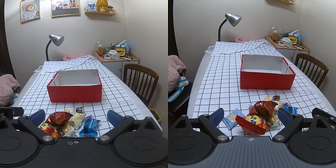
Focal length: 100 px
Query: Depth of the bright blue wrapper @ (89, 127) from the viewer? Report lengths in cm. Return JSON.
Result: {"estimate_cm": 33.0}
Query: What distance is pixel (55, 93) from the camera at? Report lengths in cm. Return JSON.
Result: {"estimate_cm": 49.5}
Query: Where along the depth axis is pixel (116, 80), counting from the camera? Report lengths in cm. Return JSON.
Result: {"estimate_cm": 72.8}
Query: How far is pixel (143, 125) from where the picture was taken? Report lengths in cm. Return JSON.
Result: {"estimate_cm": 6.7}
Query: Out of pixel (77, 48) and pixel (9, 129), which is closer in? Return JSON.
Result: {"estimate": "pixel (9, 129)"}
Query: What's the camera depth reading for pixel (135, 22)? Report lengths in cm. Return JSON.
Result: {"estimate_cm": 104.7}
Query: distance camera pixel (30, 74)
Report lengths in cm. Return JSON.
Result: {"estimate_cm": 132.8}
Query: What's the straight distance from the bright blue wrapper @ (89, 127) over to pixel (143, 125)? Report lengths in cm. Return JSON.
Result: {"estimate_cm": 29.1}
